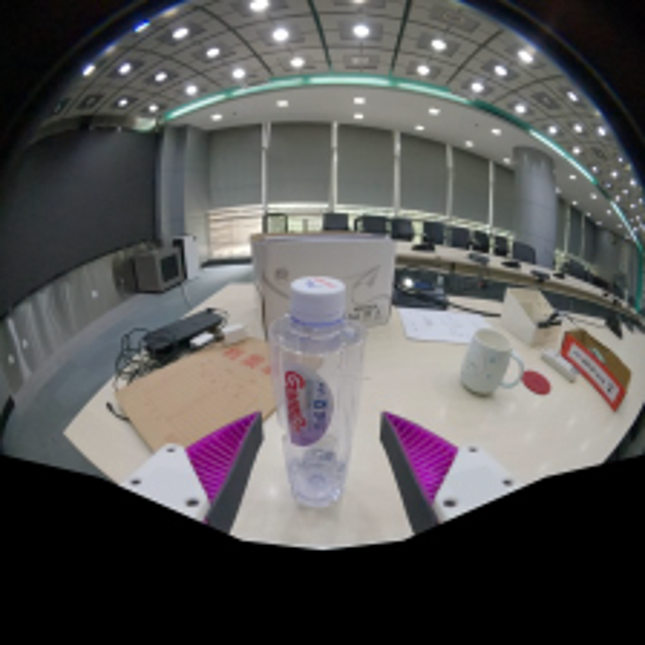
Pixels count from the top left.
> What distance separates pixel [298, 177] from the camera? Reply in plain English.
From the lens, pixel [298, 177] is about 4.478m away.
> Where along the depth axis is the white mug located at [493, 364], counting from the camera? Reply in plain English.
The distance between the lens and the white mug located at [493, 364] is 0.344m.
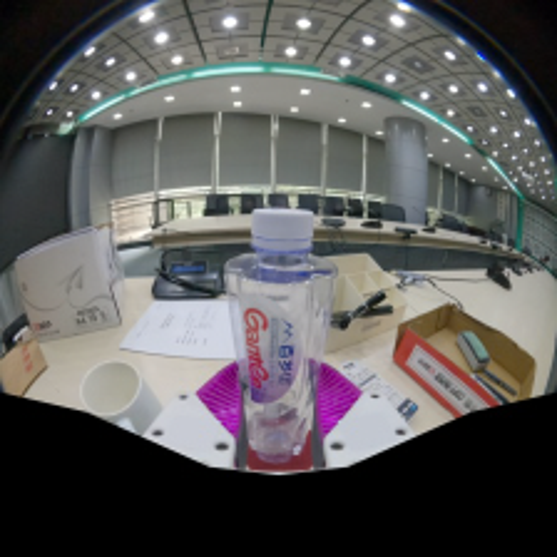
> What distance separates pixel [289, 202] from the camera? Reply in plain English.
From the lens, pixel [289, 202] is about 5.128m away.
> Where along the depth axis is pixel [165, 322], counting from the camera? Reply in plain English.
The distance between the lens and pixel [165, 322] is 0.420m.
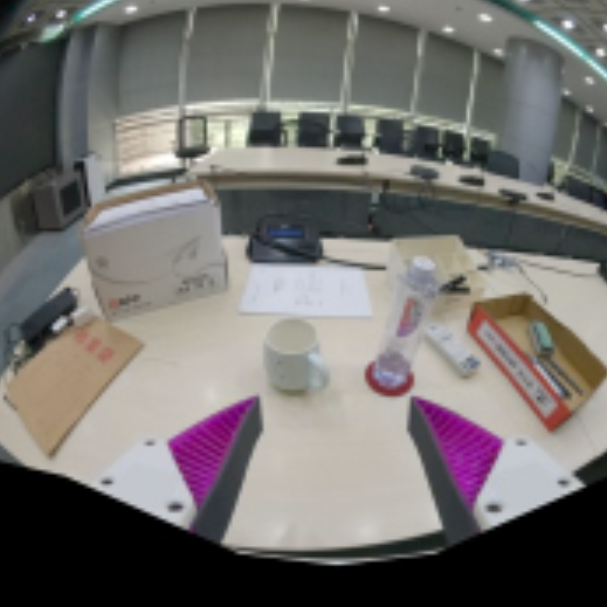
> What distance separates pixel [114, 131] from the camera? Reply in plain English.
From the lens, pixel [114, 131] is about 3.666m away.
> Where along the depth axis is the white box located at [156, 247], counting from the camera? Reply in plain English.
The distance between the lens and the white box located at [156, 247] is 0.570m.
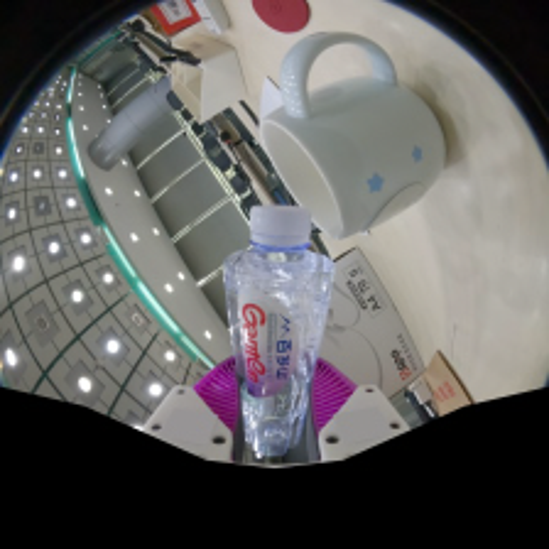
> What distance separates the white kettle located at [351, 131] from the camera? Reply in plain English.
From the lens, the white kettle located at [351, 131] is about 0.070m away.
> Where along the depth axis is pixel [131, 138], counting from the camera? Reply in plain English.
The distance between the lens and pixel [131, 138] is 2.974m.
